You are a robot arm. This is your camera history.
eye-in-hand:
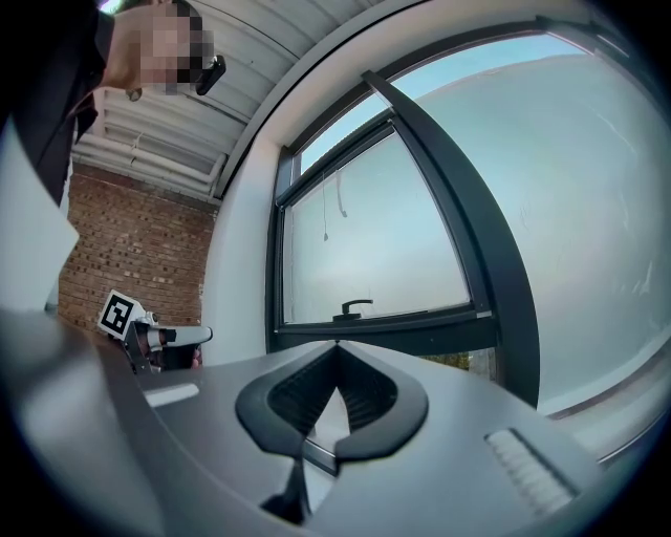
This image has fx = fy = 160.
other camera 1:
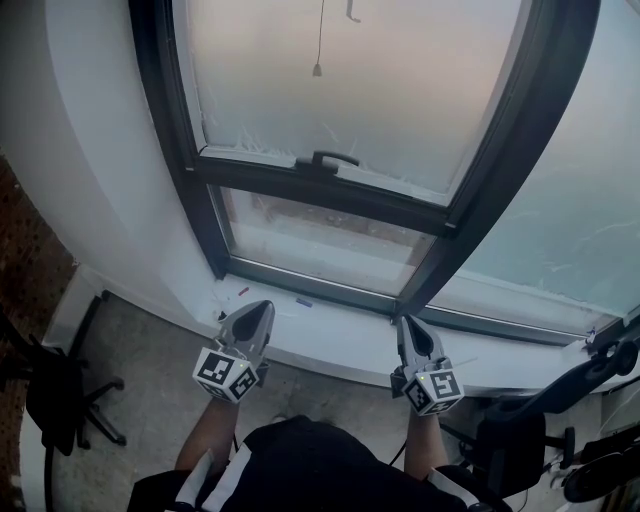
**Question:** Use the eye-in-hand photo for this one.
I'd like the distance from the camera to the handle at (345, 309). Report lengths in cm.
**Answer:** about 54.6 cm

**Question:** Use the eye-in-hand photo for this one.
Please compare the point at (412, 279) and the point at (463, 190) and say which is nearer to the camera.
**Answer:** the point at (463, 190)

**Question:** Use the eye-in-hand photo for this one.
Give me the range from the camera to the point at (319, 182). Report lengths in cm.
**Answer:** about 82.6 cm

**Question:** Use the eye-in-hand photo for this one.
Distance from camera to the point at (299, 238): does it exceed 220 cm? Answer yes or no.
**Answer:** no

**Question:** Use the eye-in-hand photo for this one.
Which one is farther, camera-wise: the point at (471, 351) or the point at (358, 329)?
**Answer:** the point at (358, 329)

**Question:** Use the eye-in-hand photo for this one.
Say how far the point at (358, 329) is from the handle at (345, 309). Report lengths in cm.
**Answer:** about 11.3 cm

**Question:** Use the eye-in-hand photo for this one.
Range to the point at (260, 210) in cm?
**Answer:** about 90.7 cm

